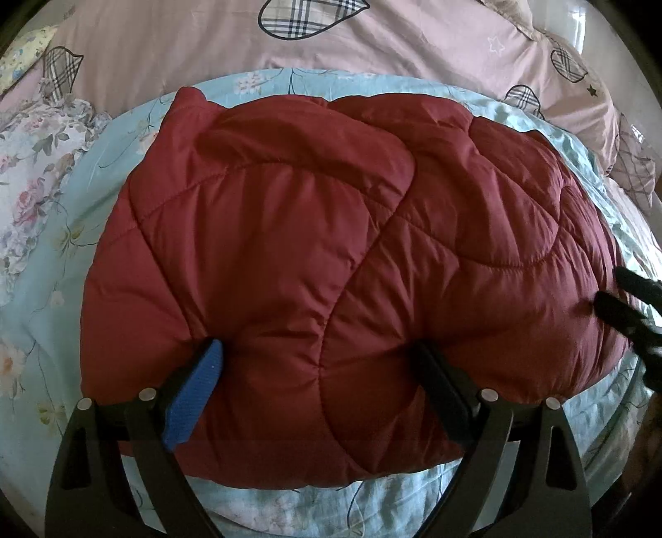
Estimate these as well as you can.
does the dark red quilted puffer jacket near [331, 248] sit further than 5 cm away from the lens yes
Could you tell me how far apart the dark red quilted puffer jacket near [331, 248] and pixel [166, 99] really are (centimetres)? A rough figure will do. 49 cm
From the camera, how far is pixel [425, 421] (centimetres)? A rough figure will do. 9 cm
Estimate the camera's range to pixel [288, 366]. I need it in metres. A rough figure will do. 0.10 m
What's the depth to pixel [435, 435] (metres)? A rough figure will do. 0.08 m
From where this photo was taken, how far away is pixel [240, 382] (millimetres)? 96 mm
